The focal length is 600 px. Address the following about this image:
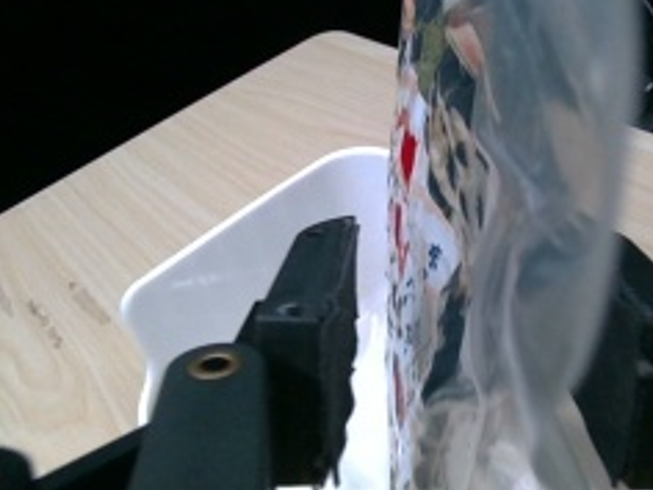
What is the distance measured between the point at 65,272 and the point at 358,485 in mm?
241

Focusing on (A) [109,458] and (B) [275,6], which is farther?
(B) [275,6]

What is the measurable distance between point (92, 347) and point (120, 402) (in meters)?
0.045

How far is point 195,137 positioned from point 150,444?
0.439 meters

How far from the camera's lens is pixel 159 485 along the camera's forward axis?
0.054 metres

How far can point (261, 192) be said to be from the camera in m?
0.409

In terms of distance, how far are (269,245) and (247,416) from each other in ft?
0.663

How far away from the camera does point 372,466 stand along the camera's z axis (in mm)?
256

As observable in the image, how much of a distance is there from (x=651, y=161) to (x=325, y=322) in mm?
339

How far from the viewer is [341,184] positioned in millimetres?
268

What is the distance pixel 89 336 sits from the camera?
1.151ft

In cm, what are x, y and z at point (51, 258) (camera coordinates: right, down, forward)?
(-17.4, 0.8, 40.8)

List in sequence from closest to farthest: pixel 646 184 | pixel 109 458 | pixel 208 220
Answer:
pixel 109 458, pixel 646 184, pixel 208 220

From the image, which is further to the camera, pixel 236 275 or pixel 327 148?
pixel 327 148

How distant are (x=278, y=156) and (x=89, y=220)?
0.440 ft

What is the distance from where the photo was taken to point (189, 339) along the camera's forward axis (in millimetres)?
253

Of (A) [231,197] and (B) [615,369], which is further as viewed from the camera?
(A) [231,197]

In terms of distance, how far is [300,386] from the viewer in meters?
0.075

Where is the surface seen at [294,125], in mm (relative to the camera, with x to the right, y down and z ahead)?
(-23, -91, 459)

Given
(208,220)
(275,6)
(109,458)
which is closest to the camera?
(109,458)

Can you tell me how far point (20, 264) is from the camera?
41.3 centimetres

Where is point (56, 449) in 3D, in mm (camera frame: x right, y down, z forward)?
(-126, 96, 304)

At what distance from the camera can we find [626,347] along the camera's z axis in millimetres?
73
